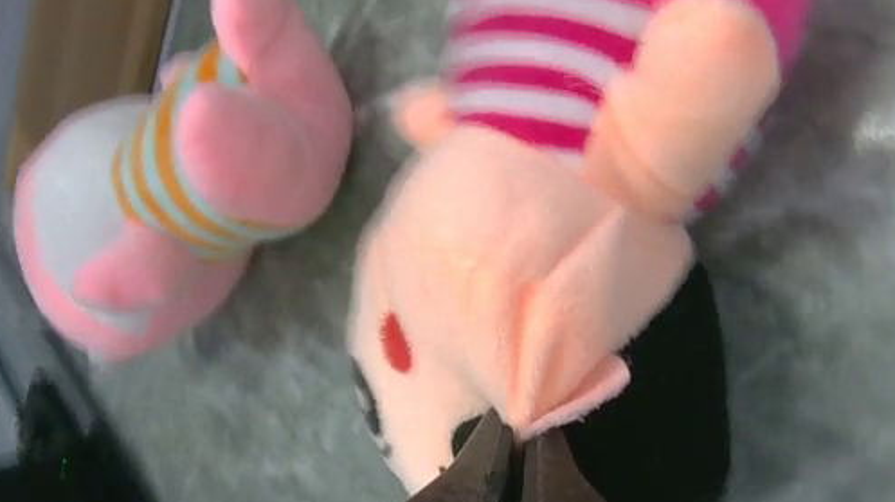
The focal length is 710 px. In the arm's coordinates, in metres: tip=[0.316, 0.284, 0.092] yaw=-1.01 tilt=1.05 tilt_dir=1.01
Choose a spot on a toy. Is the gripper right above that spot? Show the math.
Toy: pixel (144, 202)
Spot straight below the gripper: (686, 405)
Gap right in the image ≈ -0.185 m
Gap up in the image ≈ 0.072 m
Image right, in the arm's axes = (cos(yaw), sin(yaw)) = (cos(-1.01), sin(-1.01)) = (0.532, -0.847)
Image up, in the arm's axes = (-sin(yaw), cos(yaw)) = (0.847, 0.532)
Move = gap right × image right + gap up × image up = -0.185 × (0.532, -0.847) + 0.072 × (0.847, 0.532) = (-0.037, 0.195) m
New position = tip + move = (0.316, 0.284) + (-0.037, 0.195) = (0.279, 0.479) m
Length of the move = √((-0.037)² + 0.195²) = 0.198 m
Lined up (within 0.02 m)? 0.198 ≥ 0.02, so no
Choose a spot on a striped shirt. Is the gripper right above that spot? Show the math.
Striped shirt: pixel (537, 49)
Spot straight below the gripper: (686, 405)
Gap right in the image ≈ 0.002 m
Gap up in the image ≈ 0.080 m
Image right, in the arm's axes = (cos(yaw), sin(yaw)) = (cos(-1.01), sin(-1.01)) = (0.532, -0.847)
Image up, in the arm's axes = (-sin(yaw), cos(yaw)) = (0.847, 0.532)
Move = gap right × image right + gap up × image up = 0.002 × (0.532, -0.847) + 0.080 × (0.847, 0.532) = (0.069, 0.041) m
New position = tip + move = (0.316, 0.284) + (0.069, 0.041) = (0.385, 0.325) m
Length of the move = √(0.069² + 0.041²) = 0.080 m
Lined up (within 0.02 m)? 0.080 ≥ 0.02, so no
